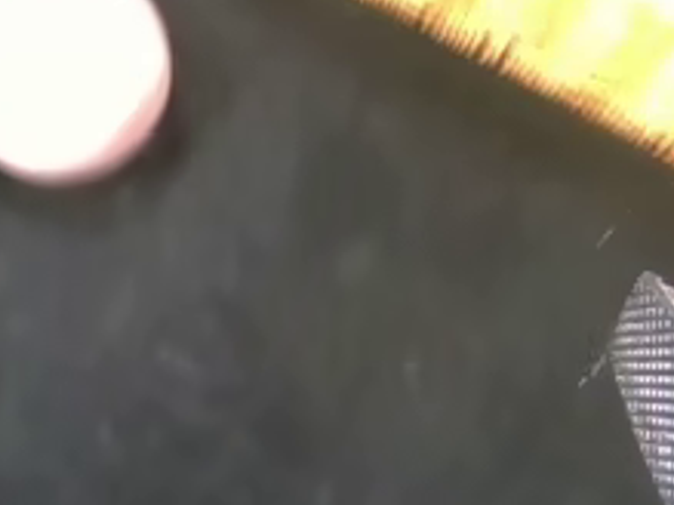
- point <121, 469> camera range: 11.8 inches
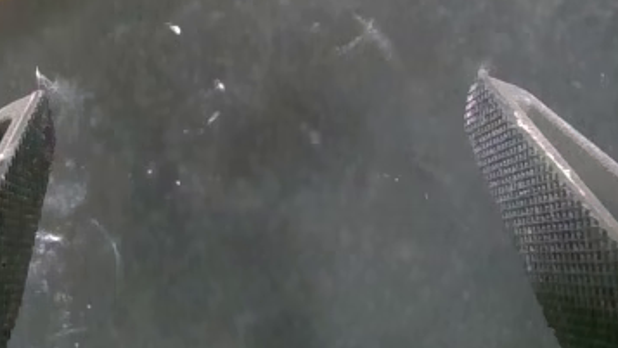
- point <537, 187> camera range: 4.1 inches
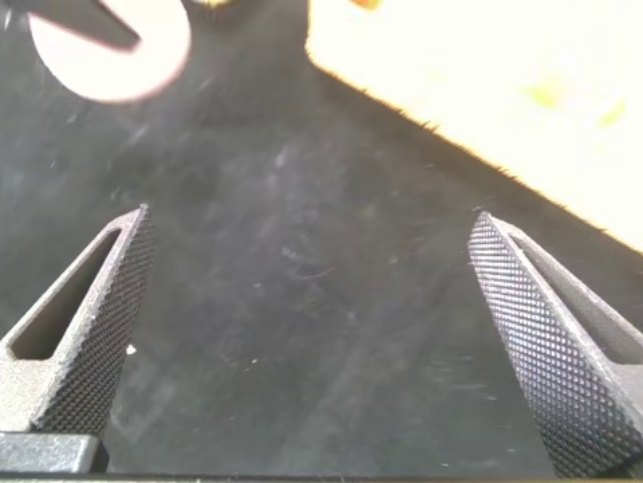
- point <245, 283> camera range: 12.3 inches
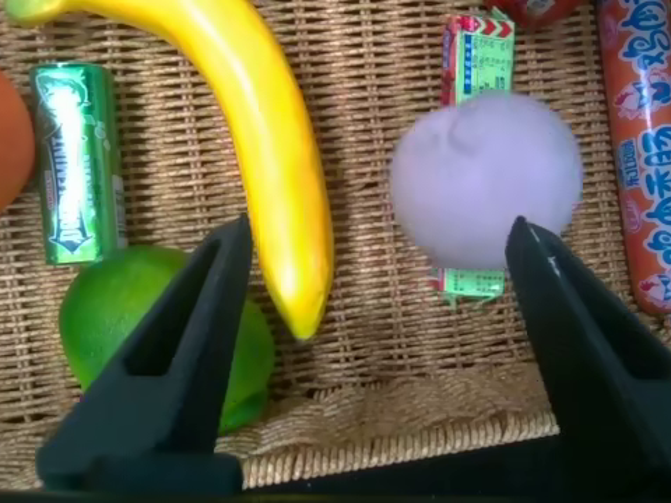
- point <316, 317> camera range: 6.9 inches
